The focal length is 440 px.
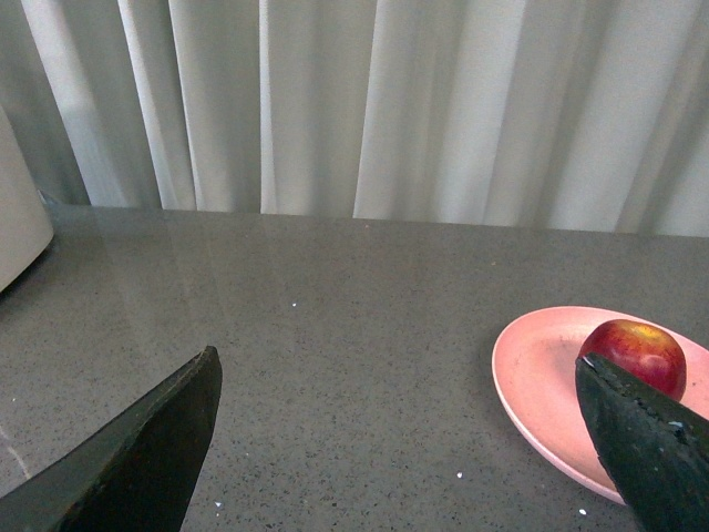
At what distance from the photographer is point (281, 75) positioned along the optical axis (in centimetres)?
60.5

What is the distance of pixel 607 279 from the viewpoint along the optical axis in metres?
0.575

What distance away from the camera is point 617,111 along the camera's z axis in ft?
1.992

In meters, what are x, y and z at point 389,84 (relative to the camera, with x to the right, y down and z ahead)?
(0.049, -0.256, 0.603)

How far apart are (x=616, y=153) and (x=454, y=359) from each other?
0.426m

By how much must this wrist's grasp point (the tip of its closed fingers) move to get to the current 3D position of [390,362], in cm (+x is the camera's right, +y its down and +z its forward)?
(2.8, 7.0, 34.2)

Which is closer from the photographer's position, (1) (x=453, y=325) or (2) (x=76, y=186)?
(1) (x=453, y=325)

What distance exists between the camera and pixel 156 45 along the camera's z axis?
0.604m

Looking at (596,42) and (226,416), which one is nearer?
(226,416)

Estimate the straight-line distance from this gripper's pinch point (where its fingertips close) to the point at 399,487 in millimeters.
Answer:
269

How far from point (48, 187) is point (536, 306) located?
32.37 inches

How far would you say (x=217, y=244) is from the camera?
665 millimetres

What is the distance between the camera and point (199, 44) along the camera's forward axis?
59.4 centimetres

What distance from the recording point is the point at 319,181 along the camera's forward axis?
28.40 inches

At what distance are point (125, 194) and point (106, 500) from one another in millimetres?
798

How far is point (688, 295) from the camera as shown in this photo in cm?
54.4

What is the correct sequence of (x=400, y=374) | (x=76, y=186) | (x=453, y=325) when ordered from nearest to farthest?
(x=400, y=374) → (x=453, y=325) → (x=76, y=186)

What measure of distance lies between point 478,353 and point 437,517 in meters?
0.183

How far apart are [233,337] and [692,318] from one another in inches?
20.56

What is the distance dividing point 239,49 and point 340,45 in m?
0.144

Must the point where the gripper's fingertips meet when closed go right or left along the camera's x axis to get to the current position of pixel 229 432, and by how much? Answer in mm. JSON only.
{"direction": "left", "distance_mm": 113}

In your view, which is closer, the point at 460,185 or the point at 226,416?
the point at 226,416

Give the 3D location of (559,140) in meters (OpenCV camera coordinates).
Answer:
(0.309, -0.198, 0.658)

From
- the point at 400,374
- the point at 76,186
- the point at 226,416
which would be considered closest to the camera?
the point at 226,416

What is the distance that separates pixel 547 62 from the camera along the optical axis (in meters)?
0.581

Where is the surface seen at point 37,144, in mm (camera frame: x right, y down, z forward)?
(-530, -213, 732)

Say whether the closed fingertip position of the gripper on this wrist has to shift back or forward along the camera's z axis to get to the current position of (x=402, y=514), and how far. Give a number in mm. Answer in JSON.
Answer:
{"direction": "forward", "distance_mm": 210}
